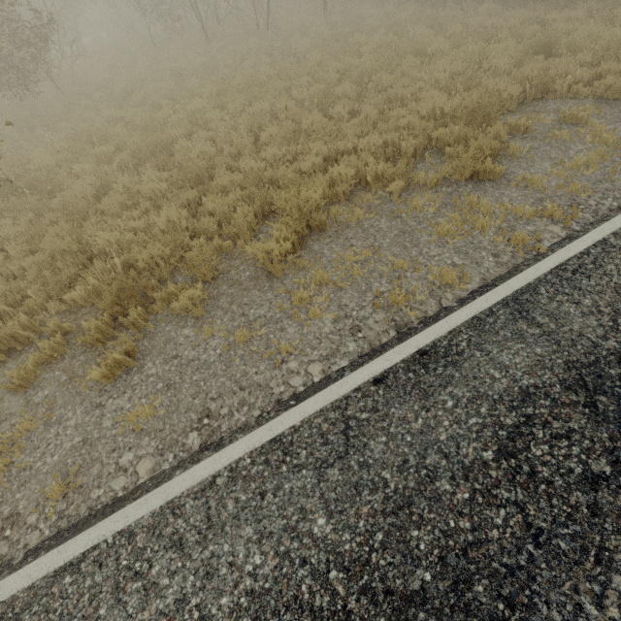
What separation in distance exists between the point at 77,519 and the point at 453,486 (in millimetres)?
3392

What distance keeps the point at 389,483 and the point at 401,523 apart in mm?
277

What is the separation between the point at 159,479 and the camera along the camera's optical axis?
2.96 m

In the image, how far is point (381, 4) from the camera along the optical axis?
16.2m

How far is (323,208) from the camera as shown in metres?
5.28

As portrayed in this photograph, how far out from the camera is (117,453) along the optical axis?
3.29 m

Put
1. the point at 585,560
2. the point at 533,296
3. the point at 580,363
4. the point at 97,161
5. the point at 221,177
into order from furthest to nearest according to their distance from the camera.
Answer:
the point at 97,161 → the point at 221,177 → the point at 533,296 → the point at 580,363 → the point at 585,560

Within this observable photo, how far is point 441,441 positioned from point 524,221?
3.75m

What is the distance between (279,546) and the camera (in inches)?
94.7

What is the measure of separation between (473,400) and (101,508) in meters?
3.62

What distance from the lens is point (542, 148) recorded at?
19.2 ft

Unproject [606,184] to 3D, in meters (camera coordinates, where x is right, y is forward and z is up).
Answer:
(4.68, 4.91, 1.99)

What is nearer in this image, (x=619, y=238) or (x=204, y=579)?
(x=204, y=579)

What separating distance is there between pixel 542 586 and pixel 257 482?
2131 millimetres

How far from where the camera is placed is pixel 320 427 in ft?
9.78

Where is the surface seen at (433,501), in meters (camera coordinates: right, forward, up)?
(0.96, 2.43, -1.49)

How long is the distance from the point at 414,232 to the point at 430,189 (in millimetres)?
1125

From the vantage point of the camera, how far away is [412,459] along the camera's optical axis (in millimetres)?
2652

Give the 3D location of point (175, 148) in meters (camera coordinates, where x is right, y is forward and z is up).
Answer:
(-3.64, 8.34, 4.34)

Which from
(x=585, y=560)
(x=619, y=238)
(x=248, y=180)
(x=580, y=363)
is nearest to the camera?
(x=585, y=560)

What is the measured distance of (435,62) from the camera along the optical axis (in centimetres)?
928

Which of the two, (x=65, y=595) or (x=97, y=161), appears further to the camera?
(x=97, y=161)

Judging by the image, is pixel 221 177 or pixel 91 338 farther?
pixel 221 177
